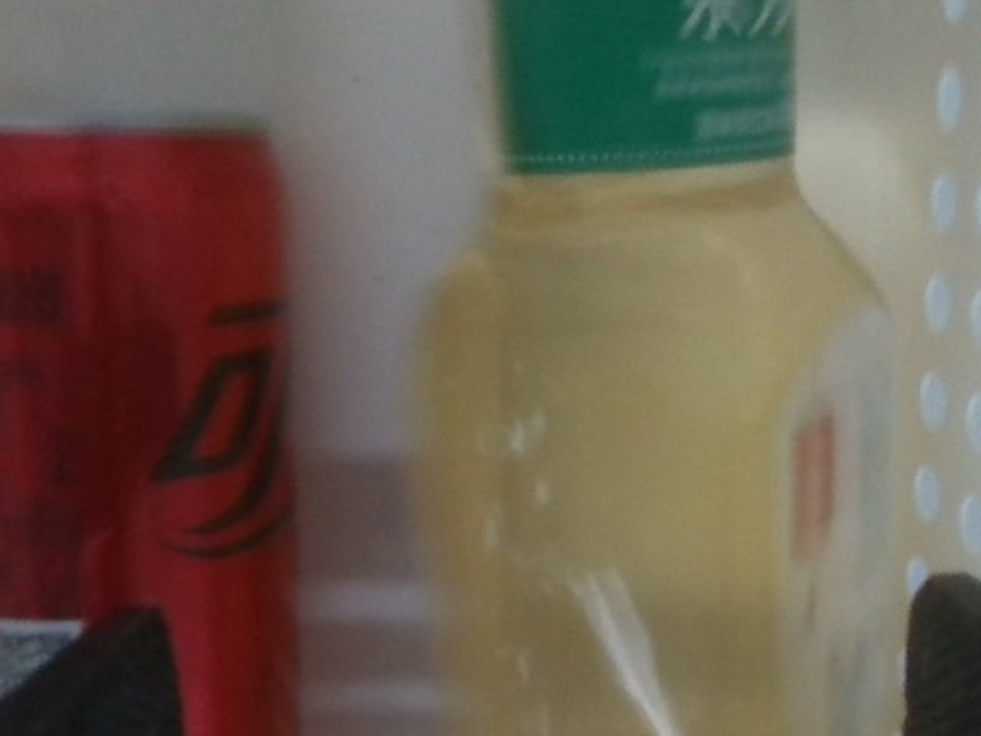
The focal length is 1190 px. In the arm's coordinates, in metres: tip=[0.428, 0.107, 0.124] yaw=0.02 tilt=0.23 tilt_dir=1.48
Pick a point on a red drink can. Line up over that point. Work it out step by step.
Red drink can: pixel (95, 406)
Spot straight below the gripper: (528, 484)
Offset right in the picture ≈ -0.067 m
Offset up in the picture ≈ 0.020 m
Picture right, in the arm's axes = (cos(yaw), sin(yaw)) = (cos(0.02), sin(0.02)) = (1.000, 0.020)
Picture up, in the arm's axes = (-sin(yaw), cos(yaw)) = (-0.020, 1.000)
Move = offset right × picture right + offset up × picture up = -0.067 × (1.000, 0.020) + 0.020 × (-0.020, 1.000) = (-0.067, 0.019) m
Goal = tip + move = (0.428, 0.107) + (-0.067, 0.019) = (0.361, 0.126) m
Distance to move = √((-0.067)² + 0.019²) = 0.070 m
Lined up before moving (within 0.02 m)? 0.070 ≥ 0.02, so no
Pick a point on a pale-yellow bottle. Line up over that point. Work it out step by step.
Pale-yellow bottle: pixel (661, 456)
Spot straight below the gripper: (528, 484)
Offset right in the picture ≈ 0.023 m
Offset up in the picture ≈ 0.005 m
Picture right, in the arm's axes = (cos(yaw), sin(yaw)) = (cos(0.02), sin(0.02)) = (1.000, 0.020)
Picture up, in the arm's axes = (-sin(yaw), cos(yaw)) = (-0.020, 1.000)
Move = offset right × picture right + offset up × picture up = 0.023 × (1.000, 0.020) + 0.005 × (-0.020, 1.000) = (0.023, 0.005) m
Goal = tip + move = (0.428, 0.107) + (0.023, 0.005) = (0.451, 0.112) m
Distance to move = √(0.023² + 0.005²) = 0.024 m
Lined up before moving (within 0.02 m)? 0.024 ≥ 0.02, so no
